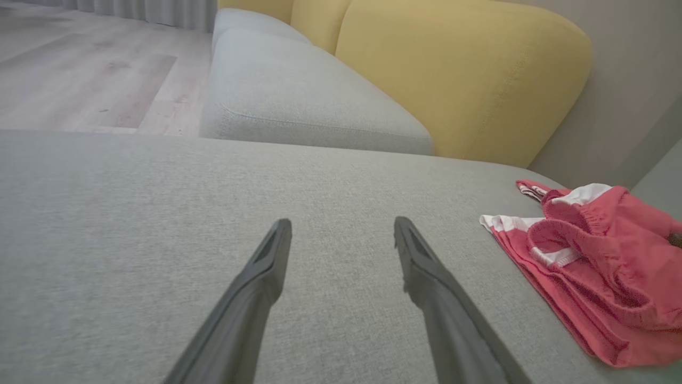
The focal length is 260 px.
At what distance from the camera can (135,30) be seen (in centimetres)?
218.3

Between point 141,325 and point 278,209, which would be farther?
point 278,209

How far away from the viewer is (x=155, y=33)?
226.9 centimetres

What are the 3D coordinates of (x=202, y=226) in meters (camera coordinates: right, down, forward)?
(-0.100, 0.017, 0.188)

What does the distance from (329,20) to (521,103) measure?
130.5cm

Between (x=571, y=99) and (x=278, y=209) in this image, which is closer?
(x=278, y=209)

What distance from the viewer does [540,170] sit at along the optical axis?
0.77 meters

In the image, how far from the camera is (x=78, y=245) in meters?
0.15

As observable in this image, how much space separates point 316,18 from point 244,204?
1907 millimetres

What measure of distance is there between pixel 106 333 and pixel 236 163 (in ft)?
0.61

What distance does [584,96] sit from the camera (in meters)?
0.67

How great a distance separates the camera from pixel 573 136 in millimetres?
695

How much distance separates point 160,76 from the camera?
1448mm

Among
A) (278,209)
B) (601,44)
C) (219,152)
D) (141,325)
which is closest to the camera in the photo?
(141,325)

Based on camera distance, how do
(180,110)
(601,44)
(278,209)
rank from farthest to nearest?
(180,110) → (601,44) → (278,209)

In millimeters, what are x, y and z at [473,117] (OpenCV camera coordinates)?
(336, -218, 652)

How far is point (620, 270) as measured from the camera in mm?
195

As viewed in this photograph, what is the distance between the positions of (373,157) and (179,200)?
0.831 feet

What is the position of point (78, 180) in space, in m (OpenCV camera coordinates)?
(-0.208, -0.019, 0.198)

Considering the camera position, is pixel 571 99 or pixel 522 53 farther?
pixel 571 99

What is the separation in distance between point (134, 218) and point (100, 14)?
3692 mm

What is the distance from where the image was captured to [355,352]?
14.5 cm

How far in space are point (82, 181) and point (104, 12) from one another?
11.959 ft
